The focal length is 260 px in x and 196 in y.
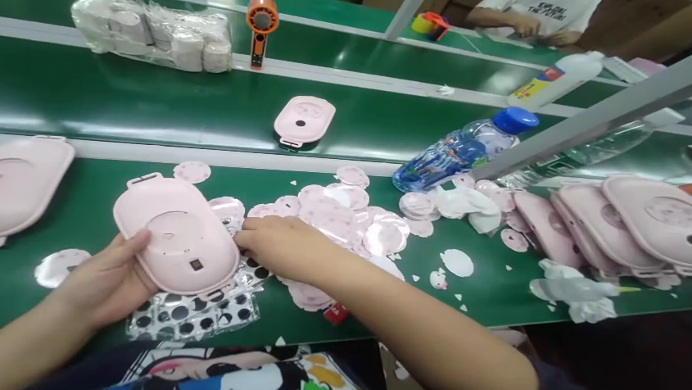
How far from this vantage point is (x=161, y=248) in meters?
0.241

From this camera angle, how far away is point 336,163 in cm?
44.8

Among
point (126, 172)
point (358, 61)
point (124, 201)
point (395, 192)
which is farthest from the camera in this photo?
point (358, 61)

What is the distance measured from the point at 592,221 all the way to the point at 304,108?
522 mm

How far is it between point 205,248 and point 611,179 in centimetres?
63.4

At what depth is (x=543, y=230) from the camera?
0.509 meters

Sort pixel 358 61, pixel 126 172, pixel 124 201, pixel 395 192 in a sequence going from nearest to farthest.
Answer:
pixel 124 201, pixel 126 172, pixel 395 192, pixel 358 61

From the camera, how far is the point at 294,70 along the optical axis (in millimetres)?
558

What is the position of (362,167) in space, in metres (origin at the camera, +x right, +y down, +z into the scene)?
(0.026, -0.065, 0.466)

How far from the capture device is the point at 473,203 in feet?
1.544

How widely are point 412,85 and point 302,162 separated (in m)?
0.493

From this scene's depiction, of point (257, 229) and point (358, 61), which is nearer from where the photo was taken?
point (257, 229)

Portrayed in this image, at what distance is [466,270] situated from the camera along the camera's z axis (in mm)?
440

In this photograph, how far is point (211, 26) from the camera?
0.432 metres

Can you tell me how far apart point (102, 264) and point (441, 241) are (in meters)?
0.445

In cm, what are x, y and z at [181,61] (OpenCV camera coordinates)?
(-31.1, -33.8, 42.2)

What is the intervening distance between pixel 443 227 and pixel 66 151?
0.578m

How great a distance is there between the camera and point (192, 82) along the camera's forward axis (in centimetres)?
47.4

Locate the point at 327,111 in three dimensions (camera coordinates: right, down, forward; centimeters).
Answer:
(-3.7, -21.2, 48.6)

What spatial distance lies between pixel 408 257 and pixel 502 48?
1318mm

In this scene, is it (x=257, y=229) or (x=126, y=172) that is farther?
(x=126, y=172)

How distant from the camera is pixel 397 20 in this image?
30.79 inches
